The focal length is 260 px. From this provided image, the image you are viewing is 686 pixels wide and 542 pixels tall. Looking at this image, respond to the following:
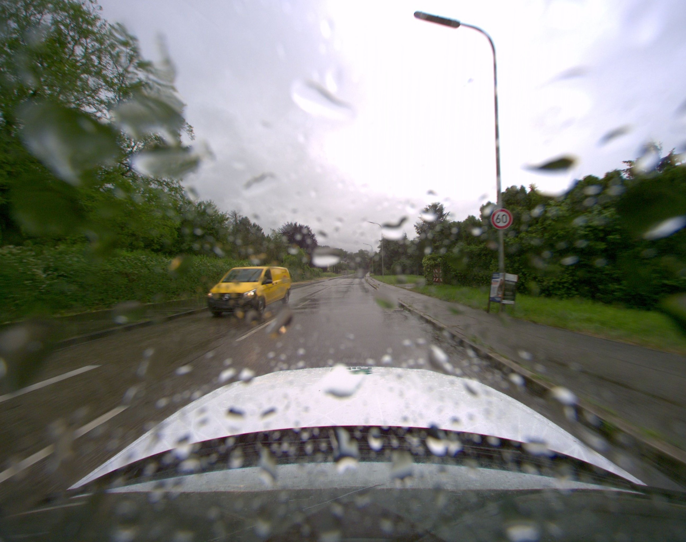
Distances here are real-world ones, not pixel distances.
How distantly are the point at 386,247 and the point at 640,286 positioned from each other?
2675 inches

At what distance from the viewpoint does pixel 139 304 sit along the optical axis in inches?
476

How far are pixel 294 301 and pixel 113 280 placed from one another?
785cm

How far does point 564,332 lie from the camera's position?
16.9ft

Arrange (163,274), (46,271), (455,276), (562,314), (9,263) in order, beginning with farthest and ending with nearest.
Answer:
(455,276), (163,274), (46,271), (9,263), (562,314)

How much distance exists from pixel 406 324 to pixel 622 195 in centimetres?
872

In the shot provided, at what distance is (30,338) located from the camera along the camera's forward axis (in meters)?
8.37

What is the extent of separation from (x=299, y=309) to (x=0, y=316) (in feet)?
29.7

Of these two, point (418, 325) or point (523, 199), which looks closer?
point (418, 325)

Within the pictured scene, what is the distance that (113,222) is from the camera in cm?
1371

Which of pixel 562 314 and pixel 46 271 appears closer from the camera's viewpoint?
pixel 562 314

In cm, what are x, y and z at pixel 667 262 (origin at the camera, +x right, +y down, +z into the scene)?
(833, -18, 669)

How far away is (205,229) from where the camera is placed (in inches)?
868

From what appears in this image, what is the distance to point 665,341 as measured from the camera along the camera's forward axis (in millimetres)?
4055

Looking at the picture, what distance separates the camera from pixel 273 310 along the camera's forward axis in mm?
10904

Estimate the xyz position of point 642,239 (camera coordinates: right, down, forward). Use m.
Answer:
(9.51, -0.95, 8.28)

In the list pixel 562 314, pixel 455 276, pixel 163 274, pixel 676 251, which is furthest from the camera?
pixel 455 276

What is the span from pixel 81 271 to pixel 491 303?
15182 mm

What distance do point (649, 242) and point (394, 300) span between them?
28.8ft

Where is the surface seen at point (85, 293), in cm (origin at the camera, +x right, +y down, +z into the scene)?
(-1029, 93, 1009)

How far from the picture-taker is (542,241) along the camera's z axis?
33.4 ft

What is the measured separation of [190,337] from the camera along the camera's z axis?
635 centimetres

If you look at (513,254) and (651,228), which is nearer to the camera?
(651,228)
